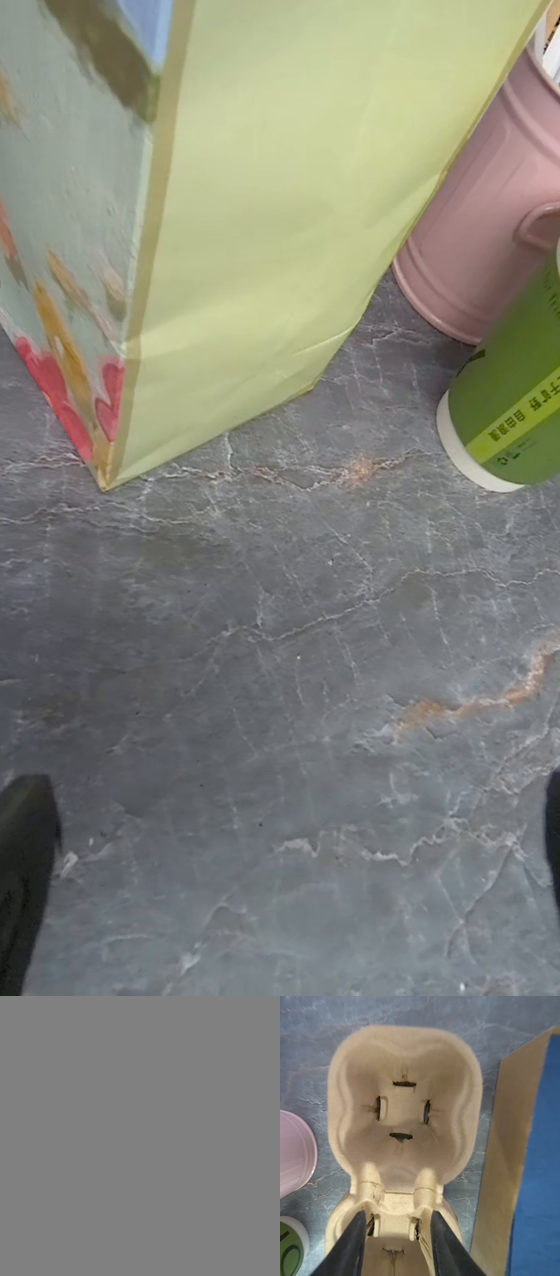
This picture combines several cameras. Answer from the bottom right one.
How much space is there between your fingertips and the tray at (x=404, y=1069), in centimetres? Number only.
10.4
